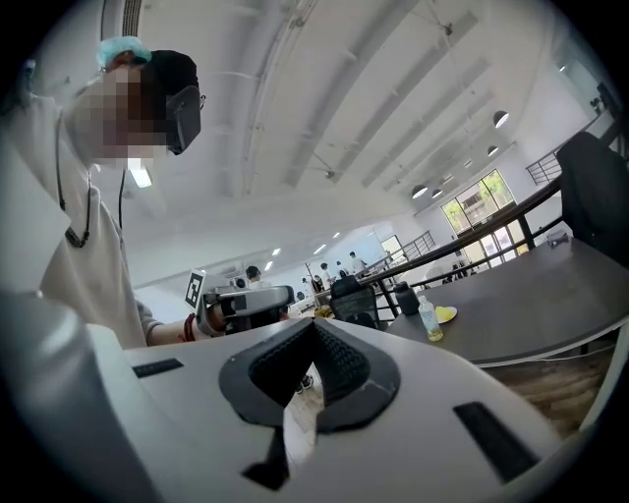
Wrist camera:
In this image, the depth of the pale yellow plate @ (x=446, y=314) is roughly 35.0 cm.
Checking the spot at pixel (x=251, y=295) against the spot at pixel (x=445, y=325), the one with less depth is the spot at pixel (x=251, y=295).
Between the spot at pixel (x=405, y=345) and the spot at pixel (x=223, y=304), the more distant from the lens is the spot at pixel (x=223, y=304).
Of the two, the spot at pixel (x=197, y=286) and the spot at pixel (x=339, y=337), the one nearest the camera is the spot at pixel (x=339, y=337).
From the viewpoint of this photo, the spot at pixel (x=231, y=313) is 17.8 cm away.
